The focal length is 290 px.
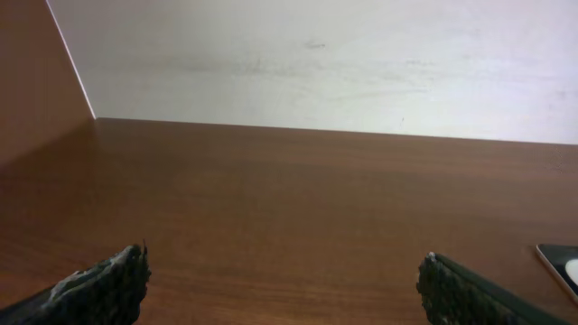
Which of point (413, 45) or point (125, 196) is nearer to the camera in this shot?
point (125, 196)

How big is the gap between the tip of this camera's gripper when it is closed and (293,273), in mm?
226

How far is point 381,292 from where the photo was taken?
11.27 inches

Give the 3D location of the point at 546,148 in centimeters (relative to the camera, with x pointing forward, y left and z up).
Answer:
(55.4, -49.2, 2.8)

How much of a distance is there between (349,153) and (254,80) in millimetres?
239

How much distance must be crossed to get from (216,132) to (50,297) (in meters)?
0.571

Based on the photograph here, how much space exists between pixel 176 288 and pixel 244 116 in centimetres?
40.8

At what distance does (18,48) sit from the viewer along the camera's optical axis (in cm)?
52.2

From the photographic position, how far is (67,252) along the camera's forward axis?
1.085 ft

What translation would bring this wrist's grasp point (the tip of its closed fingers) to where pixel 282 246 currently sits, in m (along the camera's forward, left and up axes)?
(0.243, 0.007, -0.063)

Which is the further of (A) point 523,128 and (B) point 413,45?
(A) point 523,128

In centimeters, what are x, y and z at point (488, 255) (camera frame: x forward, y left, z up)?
(32.7, -22.4, -10.4)

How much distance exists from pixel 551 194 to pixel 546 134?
207 millimetres

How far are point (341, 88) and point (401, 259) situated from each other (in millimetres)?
357

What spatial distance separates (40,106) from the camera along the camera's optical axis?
0.562 meters

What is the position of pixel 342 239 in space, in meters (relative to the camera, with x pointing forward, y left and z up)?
(0.348, -0.063, -0.091)

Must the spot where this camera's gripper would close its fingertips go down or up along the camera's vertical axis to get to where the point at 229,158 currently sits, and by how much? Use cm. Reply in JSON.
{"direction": "up", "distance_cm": 4.2}

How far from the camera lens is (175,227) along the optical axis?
36.7 cm

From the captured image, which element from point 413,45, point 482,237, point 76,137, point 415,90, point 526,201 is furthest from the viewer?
point 76,137

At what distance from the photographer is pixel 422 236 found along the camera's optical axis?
353mm

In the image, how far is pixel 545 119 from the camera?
55.0 centimetres

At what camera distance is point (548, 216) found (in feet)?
1.258

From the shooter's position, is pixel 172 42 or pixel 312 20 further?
pixel 172 42

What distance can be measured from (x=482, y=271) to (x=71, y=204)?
0.523 metres

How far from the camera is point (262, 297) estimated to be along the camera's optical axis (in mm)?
282

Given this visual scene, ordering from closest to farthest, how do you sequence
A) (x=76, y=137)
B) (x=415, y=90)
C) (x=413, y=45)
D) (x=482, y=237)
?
(x=482, y=237)
(x=413, y=45)
(x=415, y=90)
(x=76, y=137)

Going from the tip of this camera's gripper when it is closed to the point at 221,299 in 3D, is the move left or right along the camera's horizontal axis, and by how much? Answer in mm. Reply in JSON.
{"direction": "left", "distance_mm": 64}
